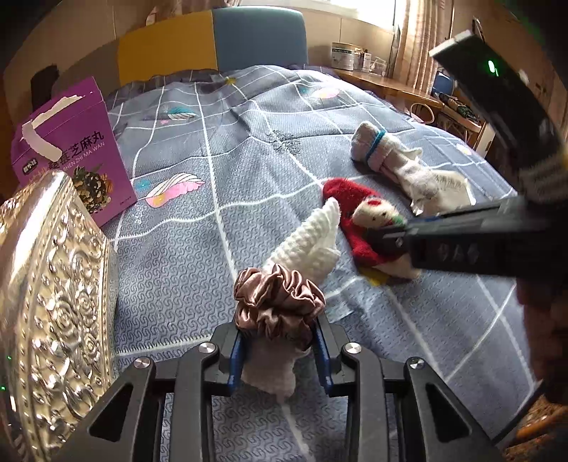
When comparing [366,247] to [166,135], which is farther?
[166,135]

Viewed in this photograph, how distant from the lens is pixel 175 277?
0.476 ft

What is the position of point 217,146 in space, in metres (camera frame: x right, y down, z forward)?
(-0.082, -0.136, 0.260)

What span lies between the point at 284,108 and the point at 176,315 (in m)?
0.38

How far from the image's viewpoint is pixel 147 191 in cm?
20.6

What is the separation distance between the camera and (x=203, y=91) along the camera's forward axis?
1.615 feet

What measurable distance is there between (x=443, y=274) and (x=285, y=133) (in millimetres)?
268

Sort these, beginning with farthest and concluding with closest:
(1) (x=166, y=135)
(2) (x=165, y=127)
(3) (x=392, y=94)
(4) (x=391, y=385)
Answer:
(3) (x=392, y=94) > (2) (x=165, y=127) > (1) (x=166, y=135) > (4) (x=391, y=385)

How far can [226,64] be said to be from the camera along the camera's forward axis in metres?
0.58

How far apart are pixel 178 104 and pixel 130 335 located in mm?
498

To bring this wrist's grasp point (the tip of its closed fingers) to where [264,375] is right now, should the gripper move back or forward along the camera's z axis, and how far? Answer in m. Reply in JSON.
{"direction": "back", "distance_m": 0.036}

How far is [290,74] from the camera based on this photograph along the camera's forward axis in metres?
0.40

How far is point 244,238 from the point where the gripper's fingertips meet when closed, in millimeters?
63

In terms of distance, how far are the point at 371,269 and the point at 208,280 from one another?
0.391 ft

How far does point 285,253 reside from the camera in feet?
0.39

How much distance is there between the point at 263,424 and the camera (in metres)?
0.09

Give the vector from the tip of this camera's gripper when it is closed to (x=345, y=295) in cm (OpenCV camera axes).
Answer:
(4.5, -0.3, 0.9)

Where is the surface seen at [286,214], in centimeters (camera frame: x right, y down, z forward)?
(0.7, -2.9, 18.6)

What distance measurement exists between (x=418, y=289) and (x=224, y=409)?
6.21 inches

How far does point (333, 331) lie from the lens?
0.09 metres

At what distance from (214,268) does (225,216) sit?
0.05m

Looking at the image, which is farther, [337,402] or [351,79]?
[351,79]

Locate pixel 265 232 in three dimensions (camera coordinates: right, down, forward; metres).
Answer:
(-0.010, -0.013, 0.175)

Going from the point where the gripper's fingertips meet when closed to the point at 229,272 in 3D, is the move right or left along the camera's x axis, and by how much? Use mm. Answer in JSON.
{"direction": "left", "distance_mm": 35}

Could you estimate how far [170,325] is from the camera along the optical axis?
12.3 centimetres

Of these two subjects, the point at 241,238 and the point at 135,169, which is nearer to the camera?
the point at 241,238

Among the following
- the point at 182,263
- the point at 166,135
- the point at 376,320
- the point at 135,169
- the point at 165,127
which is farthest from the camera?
the point at 165,127
